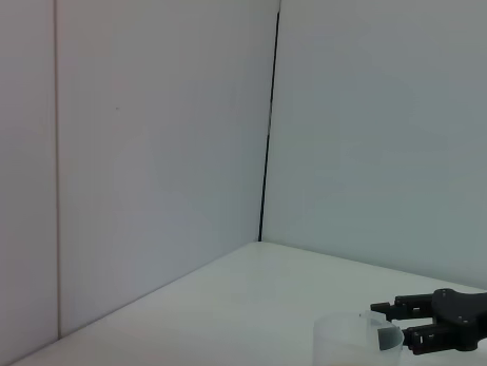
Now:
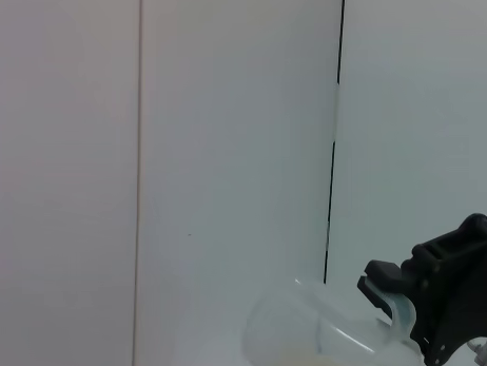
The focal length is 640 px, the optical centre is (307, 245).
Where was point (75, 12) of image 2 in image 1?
out of view
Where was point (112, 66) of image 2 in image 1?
out of view
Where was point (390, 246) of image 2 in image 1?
[336, 132]
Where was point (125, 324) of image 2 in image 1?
[49, 203]
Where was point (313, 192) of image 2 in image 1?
[257, 70]
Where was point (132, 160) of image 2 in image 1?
[49, 18]
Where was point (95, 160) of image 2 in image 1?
[5, 15]
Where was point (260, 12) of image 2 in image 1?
out of view
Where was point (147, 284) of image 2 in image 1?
[71, 161]
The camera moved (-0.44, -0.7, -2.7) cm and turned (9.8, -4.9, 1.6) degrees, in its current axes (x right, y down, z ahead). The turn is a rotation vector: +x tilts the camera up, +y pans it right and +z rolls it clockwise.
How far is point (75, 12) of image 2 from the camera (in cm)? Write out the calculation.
Match in image 1: out of view, so can't triangulate
Depth by eye ≈ 49.9 cm
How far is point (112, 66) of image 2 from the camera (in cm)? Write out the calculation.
Match in image 1: out of view, so can't triangulate
Depth by eye ≈ 53.7 cm
